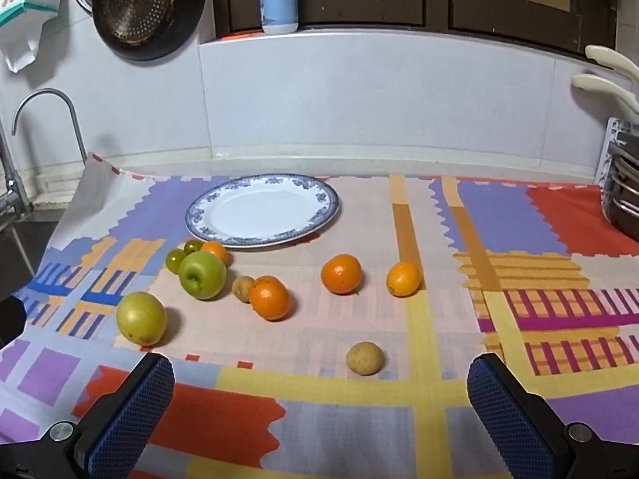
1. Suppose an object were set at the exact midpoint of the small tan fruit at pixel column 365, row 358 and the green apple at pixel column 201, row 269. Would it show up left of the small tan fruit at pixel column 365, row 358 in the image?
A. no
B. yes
B
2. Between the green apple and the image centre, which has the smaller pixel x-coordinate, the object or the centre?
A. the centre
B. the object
B
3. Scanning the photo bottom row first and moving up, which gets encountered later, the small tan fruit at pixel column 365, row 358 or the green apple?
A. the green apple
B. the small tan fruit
A
